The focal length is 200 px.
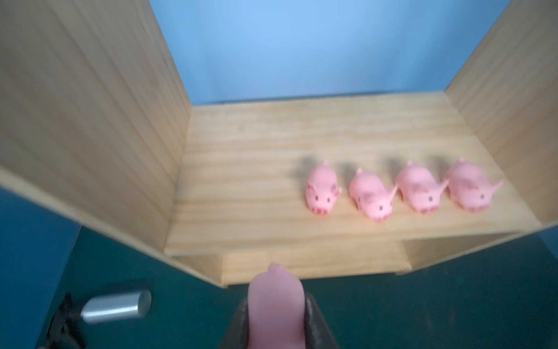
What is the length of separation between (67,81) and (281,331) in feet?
0.539

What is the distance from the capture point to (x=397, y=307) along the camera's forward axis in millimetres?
408

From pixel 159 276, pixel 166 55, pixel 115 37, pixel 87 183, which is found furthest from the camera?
pixel 159 276

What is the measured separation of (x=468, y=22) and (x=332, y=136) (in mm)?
325

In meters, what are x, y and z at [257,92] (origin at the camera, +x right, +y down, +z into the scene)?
(-0.033, -0.188, 0.392)

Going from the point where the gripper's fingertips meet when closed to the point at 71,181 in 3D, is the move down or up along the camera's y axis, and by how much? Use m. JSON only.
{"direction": "up", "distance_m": 0.058}

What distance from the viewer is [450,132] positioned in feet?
0.831

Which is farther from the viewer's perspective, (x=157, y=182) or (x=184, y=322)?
(x=184, y=322)

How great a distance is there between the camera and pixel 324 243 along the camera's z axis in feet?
0.623

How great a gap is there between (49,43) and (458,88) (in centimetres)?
40.8

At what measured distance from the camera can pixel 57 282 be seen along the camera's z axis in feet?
1.403

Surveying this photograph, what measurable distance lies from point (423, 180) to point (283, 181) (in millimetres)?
137

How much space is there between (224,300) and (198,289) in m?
0.063

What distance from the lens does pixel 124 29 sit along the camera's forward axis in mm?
156

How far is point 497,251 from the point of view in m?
0.459

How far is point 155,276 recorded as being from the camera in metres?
0.437

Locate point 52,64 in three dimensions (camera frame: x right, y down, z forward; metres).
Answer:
(-0.116, -0.064, 0.102)

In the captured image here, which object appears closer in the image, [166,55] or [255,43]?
[166,55]

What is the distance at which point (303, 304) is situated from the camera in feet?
0.275

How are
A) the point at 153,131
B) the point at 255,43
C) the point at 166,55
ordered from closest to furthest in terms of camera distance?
1. the point at 153,131
2. the point at 166,55
3. the point at 255,43

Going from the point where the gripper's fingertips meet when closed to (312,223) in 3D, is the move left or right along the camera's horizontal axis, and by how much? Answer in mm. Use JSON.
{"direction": "right", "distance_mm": 40}

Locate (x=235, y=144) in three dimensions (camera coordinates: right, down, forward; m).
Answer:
(-0.049, -0.057, 0.247)

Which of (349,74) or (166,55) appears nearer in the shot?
(166,55)

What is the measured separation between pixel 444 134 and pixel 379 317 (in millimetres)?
342

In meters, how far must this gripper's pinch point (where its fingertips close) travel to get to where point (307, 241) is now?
0.102

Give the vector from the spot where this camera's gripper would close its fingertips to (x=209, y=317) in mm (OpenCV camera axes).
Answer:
(-132, 186, 307)

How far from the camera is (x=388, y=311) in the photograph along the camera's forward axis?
0.405 metres
